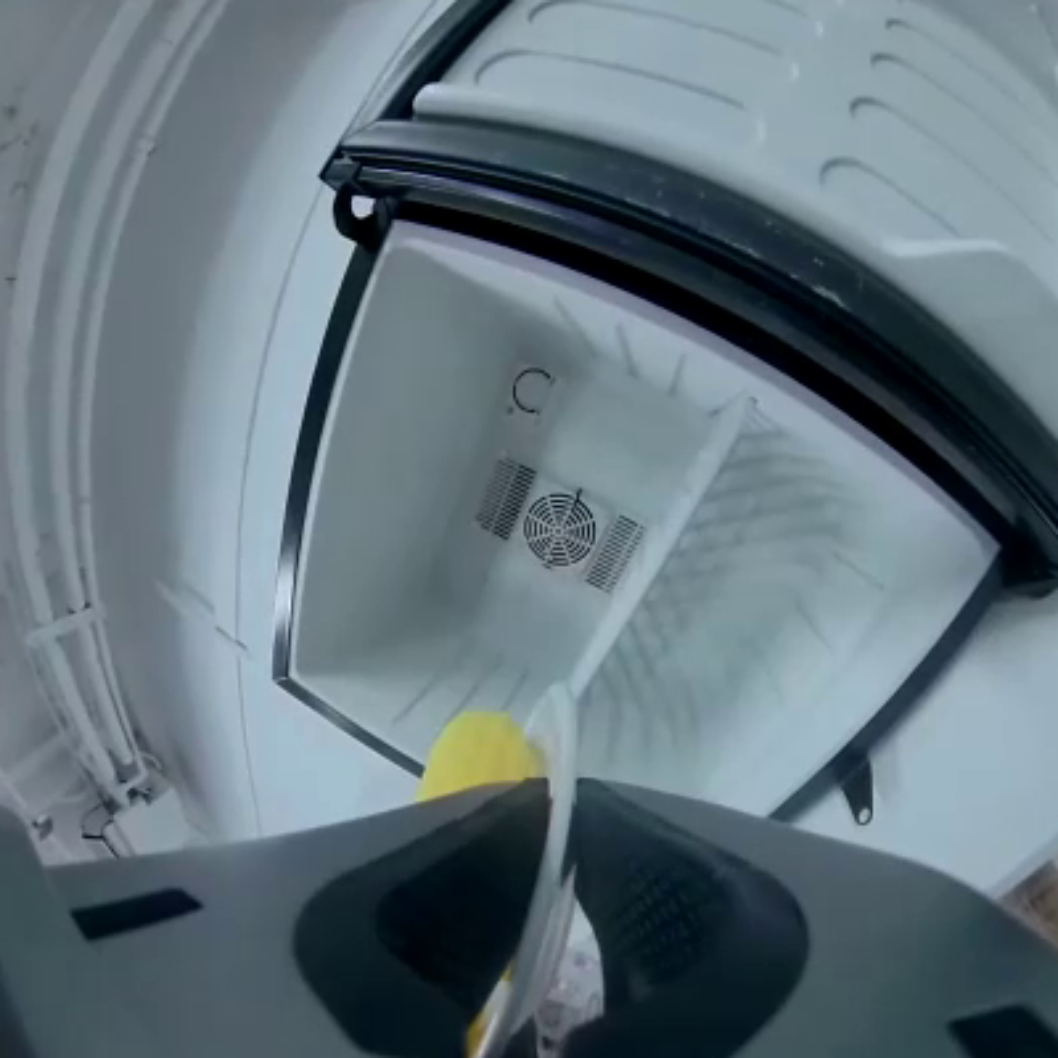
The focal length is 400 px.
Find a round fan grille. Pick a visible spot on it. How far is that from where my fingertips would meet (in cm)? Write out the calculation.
Where the fingertips would meet: at (534, 770), depth ≈ 10.7 cm
Round fan grille: at (559, 525), depth ≈ 42.5 cm
Forward = object depth - fingertip depth = 42.5 - 10.7 = 31.8 cm
Right of the fingertips ≈ 0.7 cm
Down from the fingertips ≈ -11.5 cm
Straight-line distance = √(forward² + right² + down²) = √(31.8² + 0.7² + (-11.5)²) = 33.8 cm
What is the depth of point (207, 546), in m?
1.25
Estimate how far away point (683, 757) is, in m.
0.43
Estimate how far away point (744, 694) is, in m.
0.38
